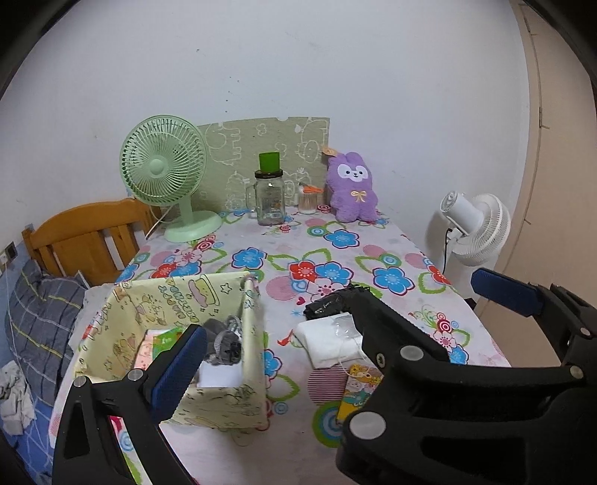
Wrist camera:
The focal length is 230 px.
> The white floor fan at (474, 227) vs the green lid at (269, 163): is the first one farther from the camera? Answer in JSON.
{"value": true}
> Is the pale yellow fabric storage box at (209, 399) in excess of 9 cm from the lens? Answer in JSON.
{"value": true}
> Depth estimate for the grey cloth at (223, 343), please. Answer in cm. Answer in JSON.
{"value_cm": 24.0}
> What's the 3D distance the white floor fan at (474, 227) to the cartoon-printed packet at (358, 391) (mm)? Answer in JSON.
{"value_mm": 741}
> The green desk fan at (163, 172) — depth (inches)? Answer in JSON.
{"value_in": 15.7}
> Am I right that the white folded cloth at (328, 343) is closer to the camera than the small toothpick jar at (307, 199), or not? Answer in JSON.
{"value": true}
